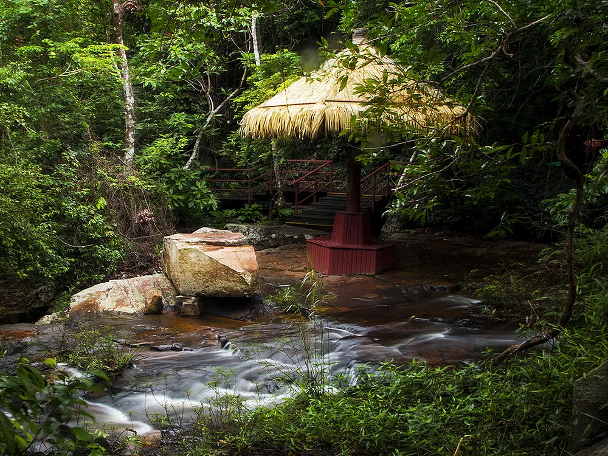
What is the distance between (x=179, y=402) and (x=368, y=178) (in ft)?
35.6

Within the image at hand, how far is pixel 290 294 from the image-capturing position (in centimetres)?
648

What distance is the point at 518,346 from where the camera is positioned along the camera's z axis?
360 centimetres

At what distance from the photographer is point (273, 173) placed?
48.5 feet

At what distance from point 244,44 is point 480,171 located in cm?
1241

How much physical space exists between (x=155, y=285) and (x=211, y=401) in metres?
3.19

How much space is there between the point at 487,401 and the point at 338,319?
106 inches

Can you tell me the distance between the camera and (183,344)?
559 centimetres

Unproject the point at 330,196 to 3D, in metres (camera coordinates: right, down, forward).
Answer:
(0.65, -0.77, 13.75)

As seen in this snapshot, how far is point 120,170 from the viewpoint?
9.77 m

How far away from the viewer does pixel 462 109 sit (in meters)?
7.41

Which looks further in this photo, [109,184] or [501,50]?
[109,184]

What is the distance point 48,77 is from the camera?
9.70 m

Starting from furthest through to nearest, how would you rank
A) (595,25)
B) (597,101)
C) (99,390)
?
(597,101)
(595,25)
(99,390)

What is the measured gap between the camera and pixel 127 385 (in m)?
4.61

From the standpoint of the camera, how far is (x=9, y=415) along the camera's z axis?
383 centimetres

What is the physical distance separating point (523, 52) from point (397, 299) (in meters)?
5.96

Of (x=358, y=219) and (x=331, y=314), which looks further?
(x=358, y=219)

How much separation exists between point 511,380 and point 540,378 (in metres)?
0.18

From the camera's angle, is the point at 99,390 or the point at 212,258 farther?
the point at 212,258

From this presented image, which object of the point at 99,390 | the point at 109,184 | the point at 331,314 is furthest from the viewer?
the point at 109,184

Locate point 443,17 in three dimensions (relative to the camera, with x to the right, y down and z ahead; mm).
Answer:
(941, -1423, 3811)

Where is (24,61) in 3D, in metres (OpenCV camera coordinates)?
(-4.85, -2.90, 9.60)
